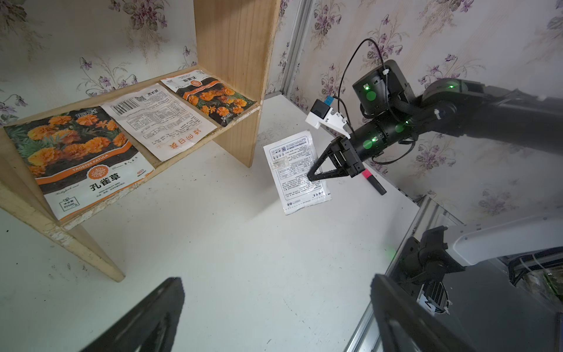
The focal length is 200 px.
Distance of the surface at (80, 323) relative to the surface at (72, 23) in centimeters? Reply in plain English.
The surface at (72, 23) and the surface at (80, 323) sit about 51.2 cm from each other.
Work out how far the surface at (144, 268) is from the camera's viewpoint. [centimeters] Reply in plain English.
Seen from the camera, the surface at (144, 268) lies at a depth of 40.0 cm.
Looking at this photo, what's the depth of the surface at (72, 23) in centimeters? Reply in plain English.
In camera coordinates, the surface at (72, 23) has a depth of 37.5 cm.
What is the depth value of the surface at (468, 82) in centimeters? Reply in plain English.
The z-distance from the camera to the surface at (468, 82) is 29.4 cm.
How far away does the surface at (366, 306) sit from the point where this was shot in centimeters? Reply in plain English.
The camera's distance to the surface at (366, 306) comes out to 45.7 cm.
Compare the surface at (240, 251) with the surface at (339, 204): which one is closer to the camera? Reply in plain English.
Comparing the surface at (240, 251) with the surface at (339, 204), the nearer to the camera is the surface at (240, 251).
